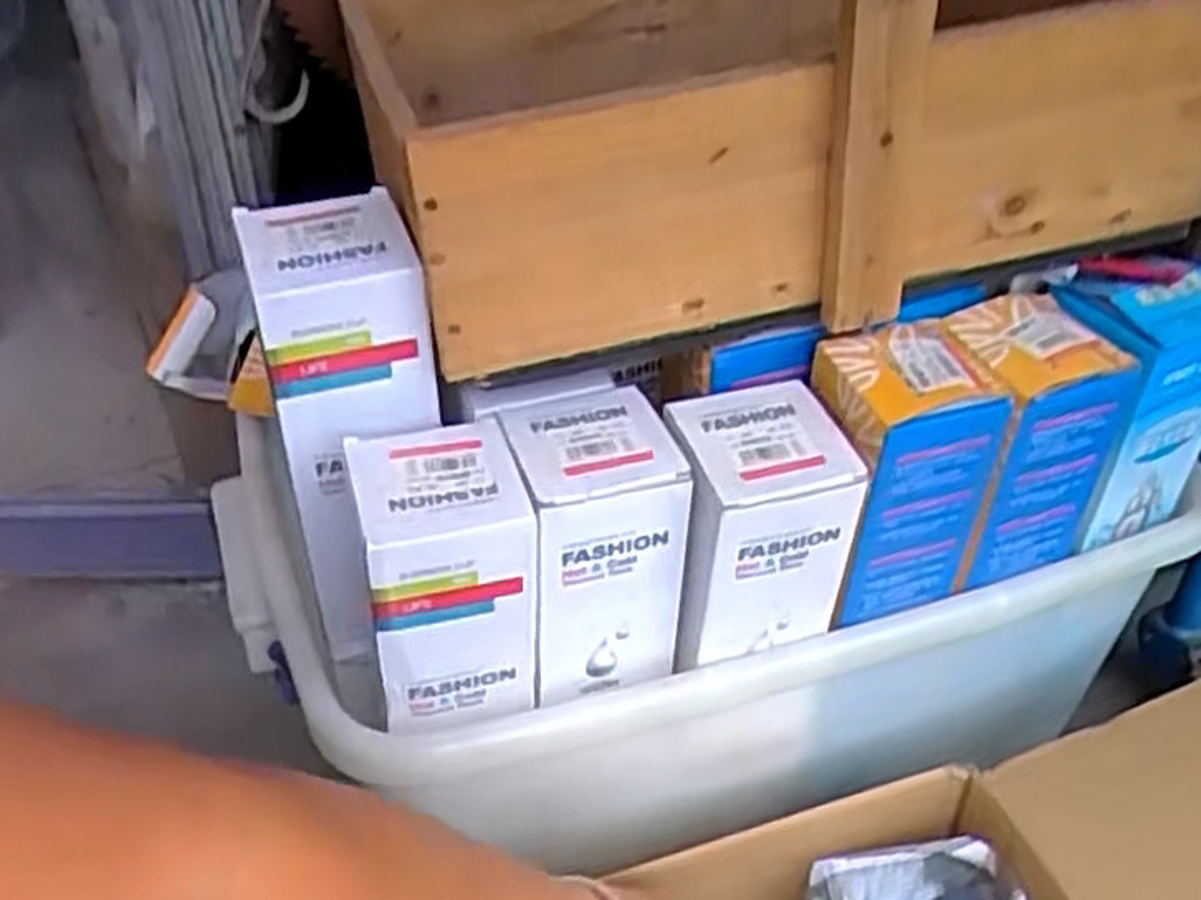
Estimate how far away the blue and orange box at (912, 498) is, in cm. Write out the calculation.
Opposite edges: (903, 323), (932, 602)
Real span ≈ 15.0 cm
Span in pixels = √((932 − 903)² + (602 − 323)²) = 281 px
Focal length ≈ 1160 px
Depth = focal length × real span / span in pixels = 1160 × 15.0 / 281 = 61.9 cm
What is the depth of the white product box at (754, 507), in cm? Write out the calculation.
Opposite edges: (762, 384), (762, 651)
Real span ≈ 13.8 cm
Span in pixels = 651 − 384 = 267 px
Depth = focal length × real span / span in pixels = 1160 × 13.8 / 267 = 60.0 cm
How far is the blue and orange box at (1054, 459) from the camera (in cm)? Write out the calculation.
Opposite edges: (1034, 292), (1034, 569)
Real span ≈ 15.3 cm
Span in pixels = 569 − 292 = 277 px
Depth = focal length × real span / span in pixels = 1160 × 15.3 / 277 = 64.1 cm
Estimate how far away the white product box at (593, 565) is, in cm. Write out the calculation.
Opposite edges: (587, 394), (630, 685)
Real span ≈ 15.5 cm
Span in pixels = √((630 − 587)² + (685 − 394)²) = 294 px
Depth = focal length × real span / span in pixels = 1160 × 15.5 / 294 = 61.2 cm
